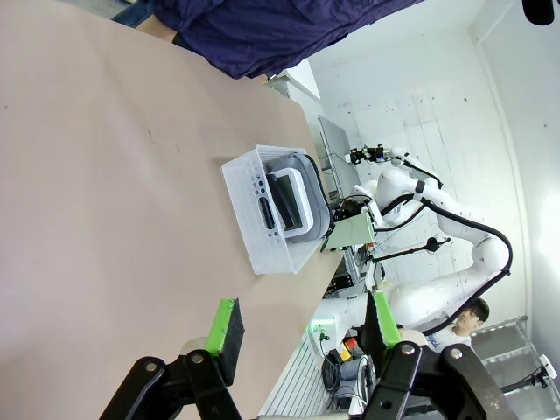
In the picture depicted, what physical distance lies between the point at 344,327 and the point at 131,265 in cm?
91.4

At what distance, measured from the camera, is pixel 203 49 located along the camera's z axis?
550mm

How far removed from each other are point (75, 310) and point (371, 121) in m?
3.17

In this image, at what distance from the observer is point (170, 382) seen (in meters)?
0.09

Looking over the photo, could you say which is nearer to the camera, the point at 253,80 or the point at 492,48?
the point at 253,80

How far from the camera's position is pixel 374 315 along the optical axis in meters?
0.12

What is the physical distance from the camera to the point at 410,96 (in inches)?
110.30

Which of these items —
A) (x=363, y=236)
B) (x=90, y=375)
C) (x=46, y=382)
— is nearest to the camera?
(x=46, y=382)

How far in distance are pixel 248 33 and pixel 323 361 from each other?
1.06 metres

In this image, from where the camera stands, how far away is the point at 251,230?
1.681ft

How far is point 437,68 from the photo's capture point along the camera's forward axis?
263.3 cm

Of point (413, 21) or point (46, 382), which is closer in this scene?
point (46, 382)

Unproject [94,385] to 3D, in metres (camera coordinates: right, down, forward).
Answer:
(-0.162, 0.149, 0.216)

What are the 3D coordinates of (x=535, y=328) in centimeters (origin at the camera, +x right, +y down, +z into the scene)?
(281.1, 125.0, 249.8)

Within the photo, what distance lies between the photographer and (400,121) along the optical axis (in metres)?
2.90

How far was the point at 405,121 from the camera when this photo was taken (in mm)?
2873

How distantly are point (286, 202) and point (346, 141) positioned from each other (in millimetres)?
2175
